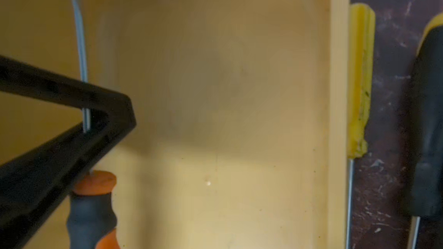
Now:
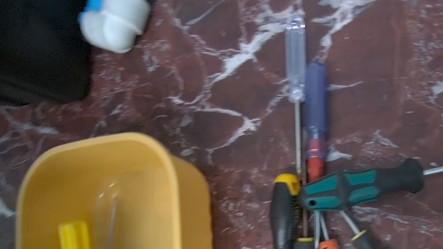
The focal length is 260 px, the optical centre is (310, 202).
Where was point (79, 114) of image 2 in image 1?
out of view
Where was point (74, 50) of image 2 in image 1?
out of view
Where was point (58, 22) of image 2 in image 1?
out of view
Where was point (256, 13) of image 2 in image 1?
out of view
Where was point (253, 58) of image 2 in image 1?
out of view
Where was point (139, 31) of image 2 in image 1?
out of view
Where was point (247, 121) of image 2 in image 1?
out of view
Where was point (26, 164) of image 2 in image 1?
out of view
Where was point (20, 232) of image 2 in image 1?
out of view
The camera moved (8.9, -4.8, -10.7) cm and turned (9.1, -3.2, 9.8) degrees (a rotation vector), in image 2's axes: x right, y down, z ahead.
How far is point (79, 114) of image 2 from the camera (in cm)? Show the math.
Match in image 1: out of view, so can't triangulate
Estimated depth: about 30.8 cm
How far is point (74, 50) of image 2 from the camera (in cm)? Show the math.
Match in image 1: out of view, so can't triangulate
Estimated depth: about 28.6 cm
